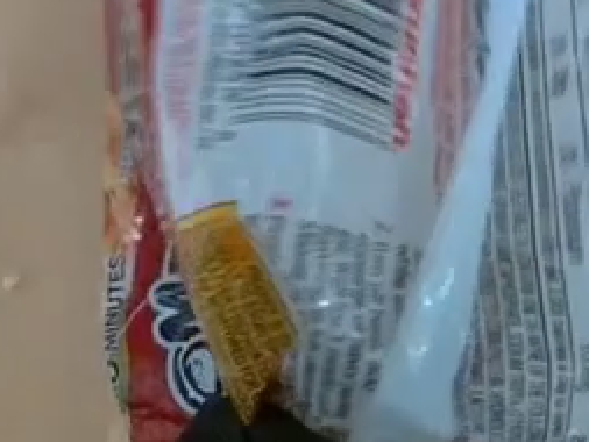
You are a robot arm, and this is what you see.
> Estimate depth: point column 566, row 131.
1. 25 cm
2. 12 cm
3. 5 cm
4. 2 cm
2
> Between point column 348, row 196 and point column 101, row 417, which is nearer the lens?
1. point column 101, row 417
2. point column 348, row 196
2
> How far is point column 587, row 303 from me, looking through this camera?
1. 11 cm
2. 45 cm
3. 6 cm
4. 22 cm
1
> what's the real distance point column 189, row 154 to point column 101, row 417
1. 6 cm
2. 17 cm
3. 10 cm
1
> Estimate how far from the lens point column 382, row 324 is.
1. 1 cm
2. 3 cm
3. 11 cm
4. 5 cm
3
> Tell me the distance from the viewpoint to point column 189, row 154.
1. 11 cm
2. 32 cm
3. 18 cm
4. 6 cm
1
